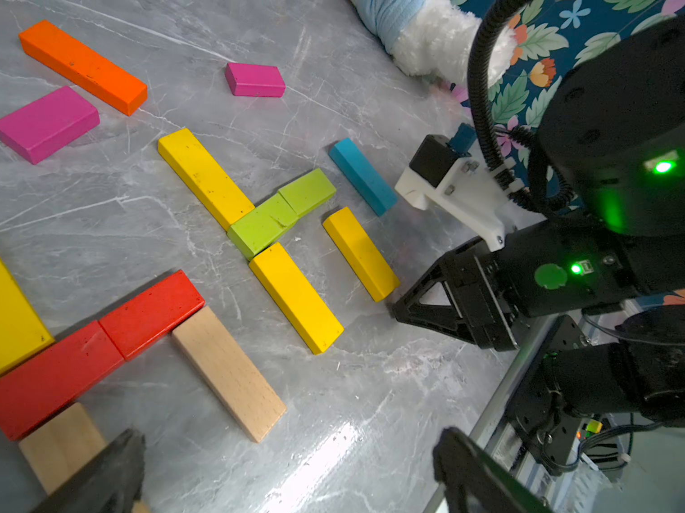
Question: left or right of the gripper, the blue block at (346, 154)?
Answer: Right.

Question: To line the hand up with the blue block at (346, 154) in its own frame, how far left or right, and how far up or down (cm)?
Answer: 5 centimeters right and 4 centimeters up.

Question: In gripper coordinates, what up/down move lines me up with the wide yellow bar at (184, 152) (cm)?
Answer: 6 centimeters up.

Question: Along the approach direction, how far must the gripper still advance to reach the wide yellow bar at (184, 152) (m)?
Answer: Approximately 0.21 meters.

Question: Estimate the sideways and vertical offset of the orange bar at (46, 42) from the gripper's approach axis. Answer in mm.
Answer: 200 millimeters left and 133 millimeters up.

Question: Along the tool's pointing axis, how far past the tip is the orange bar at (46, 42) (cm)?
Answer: Approximately 23 centimeters.

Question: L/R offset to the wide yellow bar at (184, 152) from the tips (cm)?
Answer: 10 centimeters left.

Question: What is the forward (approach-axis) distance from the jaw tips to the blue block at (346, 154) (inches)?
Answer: Approximately 12 inches.

